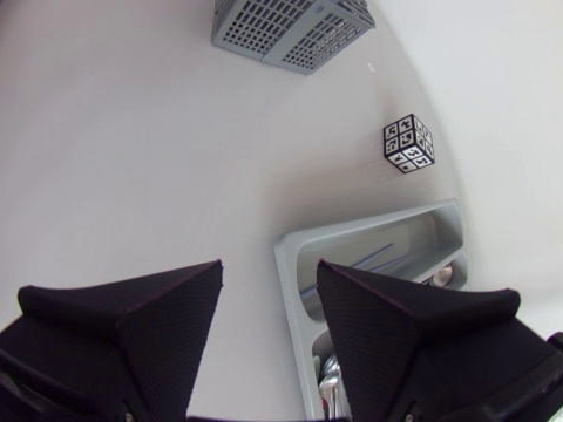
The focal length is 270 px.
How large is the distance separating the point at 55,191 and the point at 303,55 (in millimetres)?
298

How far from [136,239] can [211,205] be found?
6.9 centimetres

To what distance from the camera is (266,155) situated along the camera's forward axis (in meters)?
0.261

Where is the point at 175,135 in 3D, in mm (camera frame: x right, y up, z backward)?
(-92, 65, -212)

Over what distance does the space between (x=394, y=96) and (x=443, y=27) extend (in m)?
0.343

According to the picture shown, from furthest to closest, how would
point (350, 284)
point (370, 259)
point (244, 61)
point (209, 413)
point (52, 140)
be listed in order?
point (370, 259), point (244, 61), point (209, 413), point (52, 140), point (350, 284)

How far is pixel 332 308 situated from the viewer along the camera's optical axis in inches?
4.01

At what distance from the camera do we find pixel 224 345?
0.200 meters

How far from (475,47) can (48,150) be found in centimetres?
83.3

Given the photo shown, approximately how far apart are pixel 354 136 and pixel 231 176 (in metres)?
0.199

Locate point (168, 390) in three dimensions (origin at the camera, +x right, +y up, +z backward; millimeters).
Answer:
(-35, -57, -64)

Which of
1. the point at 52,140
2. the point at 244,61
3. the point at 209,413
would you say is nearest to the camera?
the point at 52,140

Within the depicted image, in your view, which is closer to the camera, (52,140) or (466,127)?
(52,140)

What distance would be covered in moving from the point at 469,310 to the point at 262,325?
0.204 m

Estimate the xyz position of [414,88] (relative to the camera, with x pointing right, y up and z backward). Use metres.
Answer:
(0.334, 0.299, -0.553)

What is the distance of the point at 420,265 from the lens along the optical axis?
0.330 m

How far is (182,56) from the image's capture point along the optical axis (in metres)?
0.228

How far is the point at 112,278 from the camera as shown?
0.163 m

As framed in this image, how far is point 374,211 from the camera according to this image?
1.112ft

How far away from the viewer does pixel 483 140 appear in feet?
1.681

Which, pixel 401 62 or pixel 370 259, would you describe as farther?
pixel 401 62

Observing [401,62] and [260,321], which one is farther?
[401,62]

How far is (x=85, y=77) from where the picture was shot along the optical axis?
0.554ft
